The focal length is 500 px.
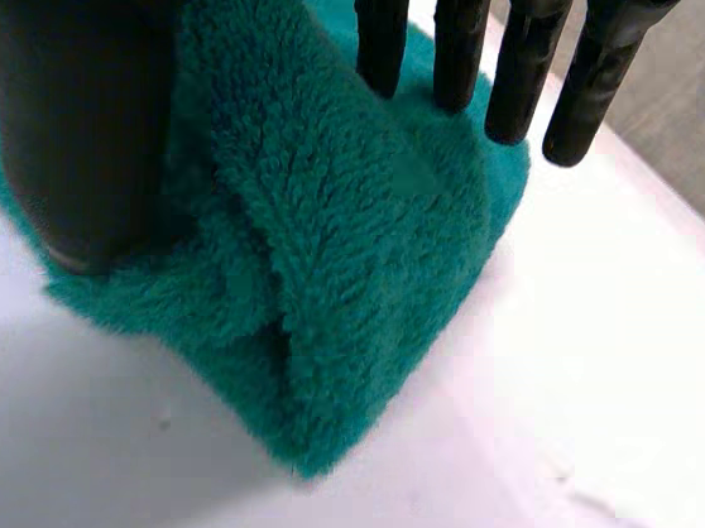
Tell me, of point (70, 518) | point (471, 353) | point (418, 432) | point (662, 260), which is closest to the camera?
point (70, 518)

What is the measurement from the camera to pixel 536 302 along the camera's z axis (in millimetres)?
208

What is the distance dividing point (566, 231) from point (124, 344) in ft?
0.79

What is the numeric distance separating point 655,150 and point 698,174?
0.177ft

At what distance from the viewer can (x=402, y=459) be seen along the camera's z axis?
0.409 ft

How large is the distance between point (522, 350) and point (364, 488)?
91 millimetres

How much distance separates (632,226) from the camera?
353mm

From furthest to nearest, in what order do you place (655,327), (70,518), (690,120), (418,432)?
1. (690,120)
2. (655,327)
3. (418,432)
4. (70,518)

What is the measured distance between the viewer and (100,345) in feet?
0.35

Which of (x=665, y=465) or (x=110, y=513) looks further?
(x=665, y=465)

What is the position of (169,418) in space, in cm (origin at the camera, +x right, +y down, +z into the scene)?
(-3.7, 3.2, 10.3)

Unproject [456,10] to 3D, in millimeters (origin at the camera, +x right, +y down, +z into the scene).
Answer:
(28, -69, 132)

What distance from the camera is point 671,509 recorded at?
0.17m

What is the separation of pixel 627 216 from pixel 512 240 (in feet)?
0.60

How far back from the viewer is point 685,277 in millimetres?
345

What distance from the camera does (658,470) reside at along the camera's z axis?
0.582 feet

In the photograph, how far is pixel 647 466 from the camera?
6.88 inches

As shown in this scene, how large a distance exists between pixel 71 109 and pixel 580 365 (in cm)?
19.1

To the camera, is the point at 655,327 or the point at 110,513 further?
the point at 655,327

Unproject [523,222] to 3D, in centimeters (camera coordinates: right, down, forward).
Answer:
(8.8, -2.1, 25.3)

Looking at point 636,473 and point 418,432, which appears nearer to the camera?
point 418,432

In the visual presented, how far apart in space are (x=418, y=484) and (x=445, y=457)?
0.01 m

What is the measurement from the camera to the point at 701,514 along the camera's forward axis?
0.17 meters
